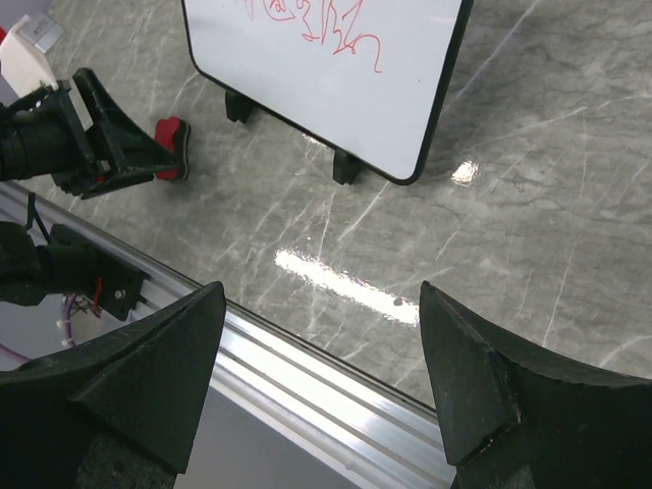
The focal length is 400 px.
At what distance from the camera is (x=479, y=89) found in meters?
0.330

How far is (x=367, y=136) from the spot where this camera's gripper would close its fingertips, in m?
0.208

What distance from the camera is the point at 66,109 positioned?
352 millimetres

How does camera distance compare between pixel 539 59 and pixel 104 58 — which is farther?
pixel 104 58

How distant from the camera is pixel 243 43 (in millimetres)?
367

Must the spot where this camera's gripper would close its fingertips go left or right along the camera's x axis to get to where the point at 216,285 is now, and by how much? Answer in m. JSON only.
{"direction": "left", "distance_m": 0.036}

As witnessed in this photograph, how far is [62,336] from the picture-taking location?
22.79 inches

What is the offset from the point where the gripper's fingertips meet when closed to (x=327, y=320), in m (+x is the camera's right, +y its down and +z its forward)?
(-0.001, 0.056, 0.236)

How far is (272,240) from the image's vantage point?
41.7 cm

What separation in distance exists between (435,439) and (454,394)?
270 mm

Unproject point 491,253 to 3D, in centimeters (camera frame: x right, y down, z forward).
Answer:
(12.7, 0.9, 32.2)

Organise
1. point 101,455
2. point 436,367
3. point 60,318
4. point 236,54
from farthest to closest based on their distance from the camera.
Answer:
point 60,318 > point 236,54 > point 436,367 > point 101,455

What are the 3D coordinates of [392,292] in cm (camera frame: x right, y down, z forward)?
(5.2, 4.5, 35.7)

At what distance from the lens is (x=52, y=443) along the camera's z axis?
6.1cm

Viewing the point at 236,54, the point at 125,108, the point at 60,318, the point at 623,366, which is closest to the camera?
the point at 623,366

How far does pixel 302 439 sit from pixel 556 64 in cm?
39.8

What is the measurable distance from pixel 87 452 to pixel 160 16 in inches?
22.58

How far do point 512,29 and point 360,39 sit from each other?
5.25 inches

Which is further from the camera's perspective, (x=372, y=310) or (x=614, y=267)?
(x=372, y=310)

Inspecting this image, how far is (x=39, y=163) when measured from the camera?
0.345 meters

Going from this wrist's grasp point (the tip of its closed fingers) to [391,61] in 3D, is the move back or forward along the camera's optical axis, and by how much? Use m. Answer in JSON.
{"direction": "forward", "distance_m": 0.128}

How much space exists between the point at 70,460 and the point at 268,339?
0.353 metres

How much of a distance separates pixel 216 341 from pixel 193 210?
361mm

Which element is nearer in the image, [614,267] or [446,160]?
[614,267]

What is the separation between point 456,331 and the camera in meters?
0.101

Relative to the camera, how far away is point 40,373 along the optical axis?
0.065 m

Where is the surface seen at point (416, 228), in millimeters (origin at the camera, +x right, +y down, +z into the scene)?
(71, -12, 350)
